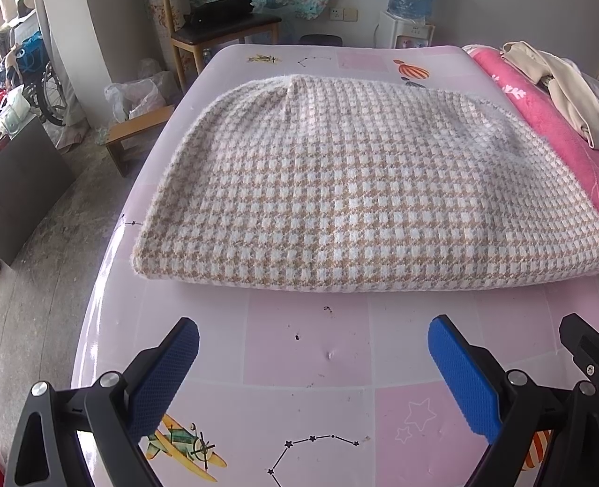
Operator: What's the difference between how far point (199, 119) is and how far point (453, 208) is from the camera? Answer in mm. Just the number.
Robot: 77
Operator: Need the farther of point (460, 71) and point (407, 216) from the camera.
Robot: point (460, 71)
Operator: How long would a straight line from the pink patterned mat located at (312, 410) to point (199, 119) be? Answer in mm. Just the number.
Robot: 298
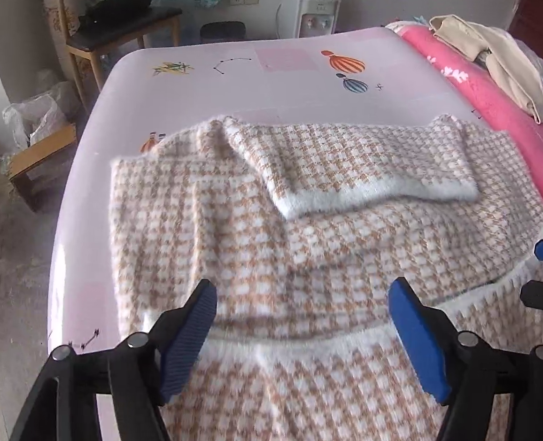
Operator: What's the difference between how far the wooden chair located at (114, 24) is and how far the beige-and-white houndstooth sweater located at (311, 240) is from the camera? Answer in mm. Just the number.
Robot: 558
Operator: Need the farther of the pale pink bed sheet located at (283, 66) and point (344, 420) from the camera.
Robot: pale pink bed sheet located at (283, 66)
Operator: How long would a straight line from the beige-and-white houndstooth sweater located at (311, 240) to the cream garment located at (504, 62) be? Answer in mm. Just the number.
Robot: 593
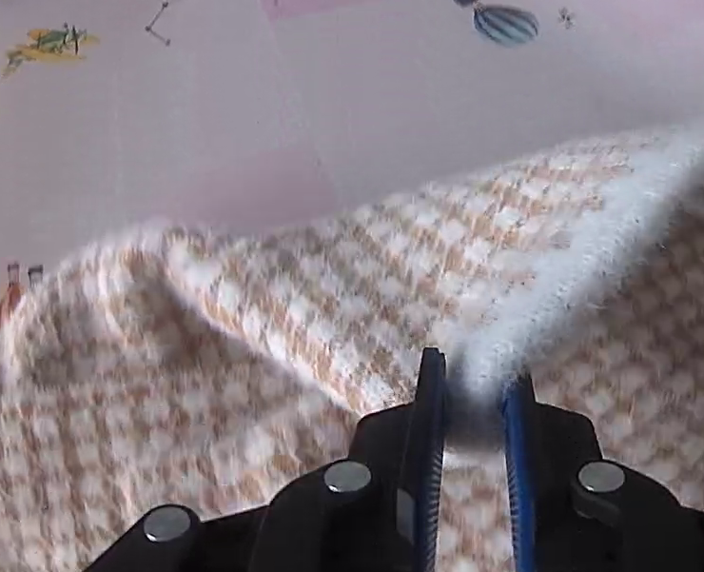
Operator: Need the farther of the checked garment located at (166, 379) and the bed sheet located at (300, 113) from the camera.
Robot: bed sheet
Operator: How long would a straight line from point (306, 133) to the checked garment located at (166, 379) be? Answer in mm. Just the number.
Robot: 145
